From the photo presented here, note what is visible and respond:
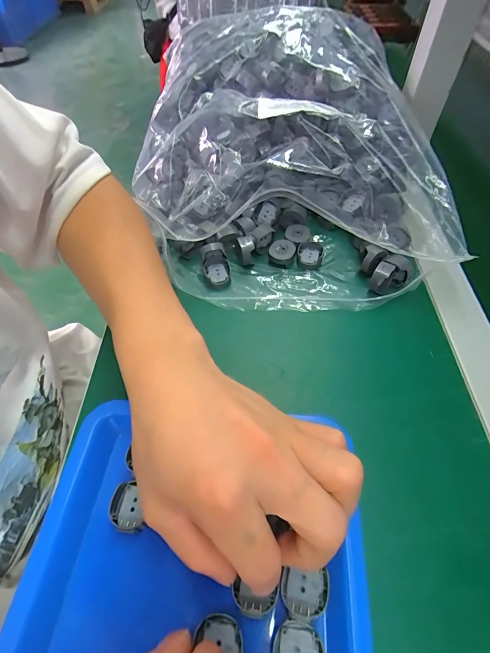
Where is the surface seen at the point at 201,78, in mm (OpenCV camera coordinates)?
(-49, -279, 383)

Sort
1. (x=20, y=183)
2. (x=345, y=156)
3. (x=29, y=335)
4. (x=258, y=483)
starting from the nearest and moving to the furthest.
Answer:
(x=258, y=483) → (x=20, y=183) → (x=29, y=335) → (x=345, y=156)

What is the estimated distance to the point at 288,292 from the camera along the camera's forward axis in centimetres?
32.1

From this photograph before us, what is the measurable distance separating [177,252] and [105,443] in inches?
7.84

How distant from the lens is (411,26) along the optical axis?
736 millimetres

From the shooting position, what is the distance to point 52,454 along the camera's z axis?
27.9cm

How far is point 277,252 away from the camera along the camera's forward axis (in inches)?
13.27

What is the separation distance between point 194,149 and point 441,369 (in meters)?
0.304

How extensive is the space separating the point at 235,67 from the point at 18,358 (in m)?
0.379

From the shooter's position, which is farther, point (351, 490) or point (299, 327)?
point (299, 327)

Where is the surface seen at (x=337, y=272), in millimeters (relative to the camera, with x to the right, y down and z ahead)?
(91, -53, 333)

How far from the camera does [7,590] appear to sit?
0.899ft

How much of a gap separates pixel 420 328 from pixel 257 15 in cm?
40.6

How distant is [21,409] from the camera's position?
0.262 meters

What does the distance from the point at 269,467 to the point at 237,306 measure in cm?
18.2

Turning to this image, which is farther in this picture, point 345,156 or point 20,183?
point 345,156

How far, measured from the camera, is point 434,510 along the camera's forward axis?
217mm

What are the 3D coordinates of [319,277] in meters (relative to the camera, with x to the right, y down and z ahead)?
(0.072, -0.047, 0.328)

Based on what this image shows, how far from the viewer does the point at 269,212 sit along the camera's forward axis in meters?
0.352

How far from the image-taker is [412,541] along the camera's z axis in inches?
8.19

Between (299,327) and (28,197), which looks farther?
(299,327)

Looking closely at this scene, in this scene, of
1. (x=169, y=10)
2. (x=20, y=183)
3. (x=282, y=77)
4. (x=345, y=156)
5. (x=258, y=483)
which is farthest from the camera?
(x=169, y=10)

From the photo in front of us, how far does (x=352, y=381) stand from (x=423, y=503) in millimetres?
92
